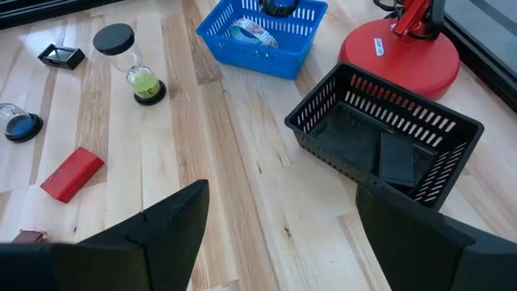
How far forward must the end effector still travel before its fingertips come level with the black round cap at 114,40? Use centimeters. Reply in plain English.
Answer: The axial distance from the jaws to the black round cap at 114,40 is 22.1 cm.
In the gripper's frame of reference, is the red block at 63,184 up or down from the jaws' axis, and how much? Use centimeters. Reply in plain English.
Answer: The up/down offset of the red block at 63,184 from the tool axis, in the gripper's frame, is 9.0 cm down.
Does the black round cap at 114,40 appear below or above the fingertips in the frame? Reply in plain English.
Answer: The black round cap at 114,40 appears above the fingertips in the frame.
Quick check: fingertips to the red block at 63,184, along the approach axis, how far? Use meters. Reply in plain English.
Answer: Along where the gripper points, the separation between its tips and the red block at 63,184 is 0.169 m.
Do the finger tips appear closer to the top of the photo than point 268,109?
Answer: No.
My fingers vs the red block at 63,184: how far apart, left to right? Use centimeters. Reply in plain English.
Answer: The left-right offset of the red block at 63,184 with respect to the end effector is 23.6 cm left.
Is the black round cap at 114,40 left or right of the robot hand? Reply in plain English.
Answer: The side of the gripper that the black round cap at 114,40 is on is the left.
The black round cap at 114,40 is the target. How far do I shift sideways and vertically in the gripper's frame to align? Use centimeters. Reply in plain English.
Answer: In the tool frame, pointing the fingers straight at the black round cap at 114,40 calls for a shift of 17.4 cm left and 6.5 cm up.
